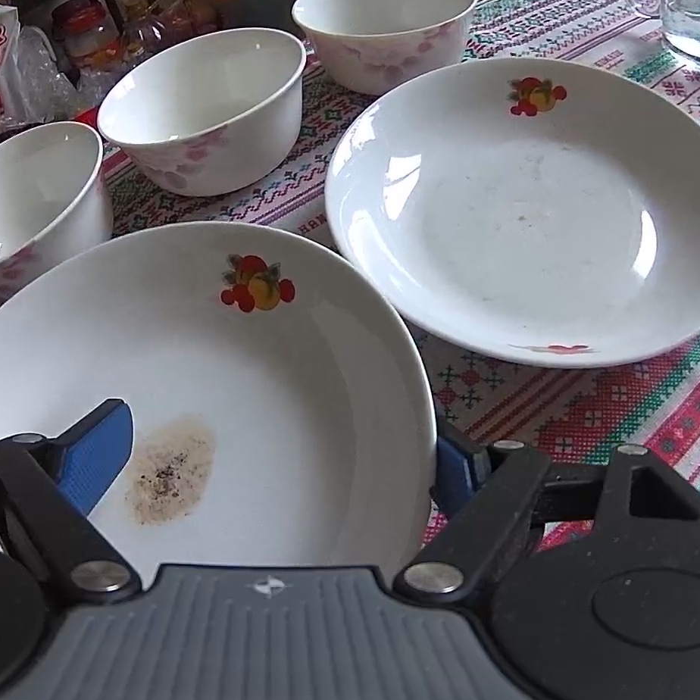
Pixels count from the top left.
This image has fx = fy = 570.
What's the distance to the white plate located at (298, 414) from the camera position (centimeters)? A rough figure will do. 16 cm.
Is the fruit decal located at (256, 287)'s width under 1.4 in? Yes.
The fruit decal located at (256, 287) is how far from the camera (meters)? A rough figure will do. 0.18 m.
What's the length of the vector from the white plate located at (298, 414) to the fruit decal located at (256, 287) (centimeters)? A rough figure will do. 4 cm.
